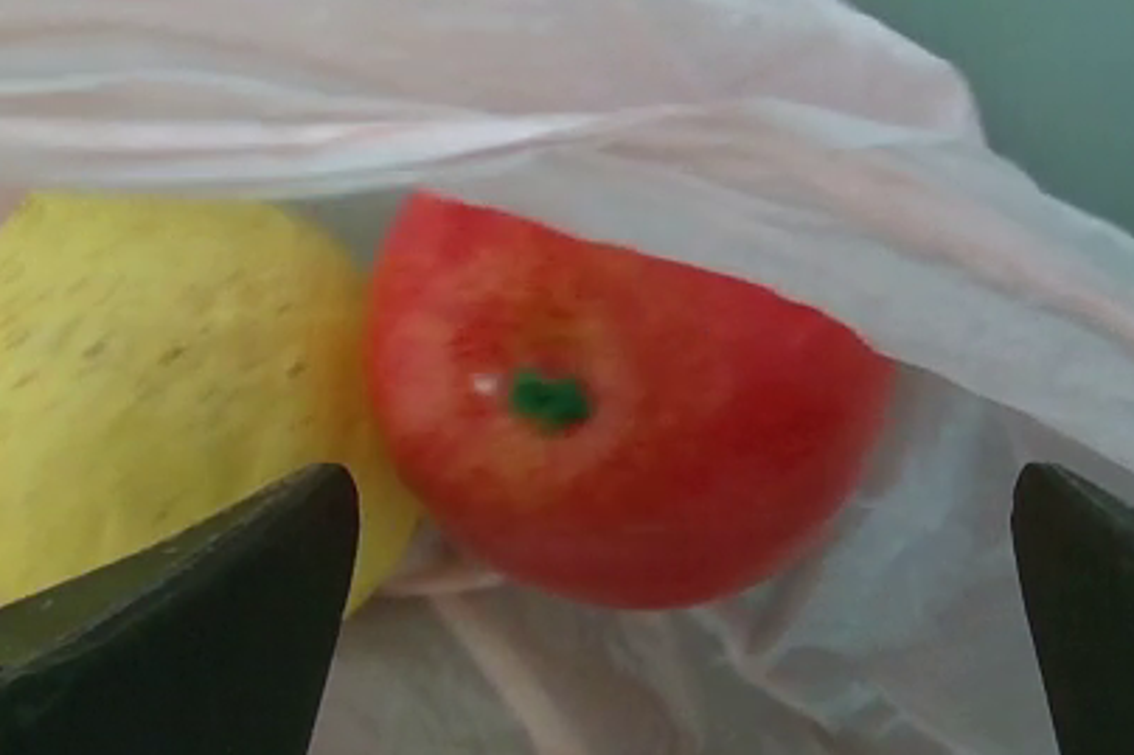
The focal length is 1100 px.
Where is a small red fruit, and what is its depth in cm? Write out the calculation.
Location: (610, 399)
Opposite edges: (360, 354), (846, 493)
Apparent size = sqrt((846 - 360)**2 + (493 - 354)**2) = 505 px
Real size ~ 7.2 cm
Distance = focal length * real size / apparent size = 1100 * 7.2 / 505 = 15.7 cm
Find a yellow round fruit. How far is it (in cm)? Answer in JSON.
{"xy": [136, 388], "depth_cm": 14.6}
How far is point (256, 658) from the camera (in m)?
0.116
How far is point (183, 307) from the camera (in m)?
0.151
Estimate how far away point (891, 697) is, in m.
0.178
